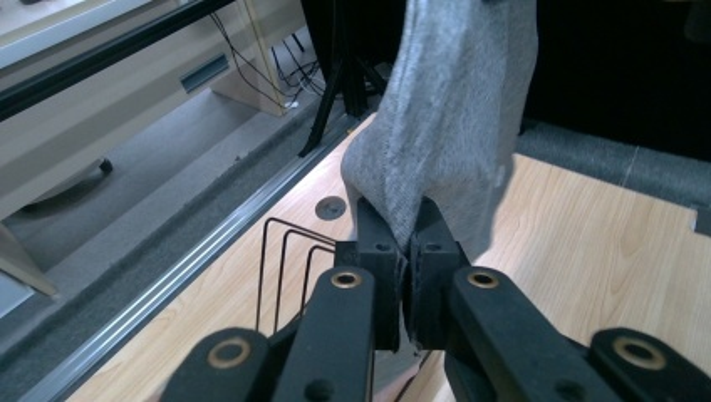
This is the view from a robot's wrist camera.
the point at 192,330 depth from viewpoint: 0.464 metres.
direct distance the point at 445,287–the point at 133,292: 1.408 metres.
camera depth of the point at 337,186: 0.598 metres.
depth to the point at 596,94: 1.214 metres.
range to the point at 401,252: 0.091 metres.
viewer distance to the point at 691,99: 1.084 metres.
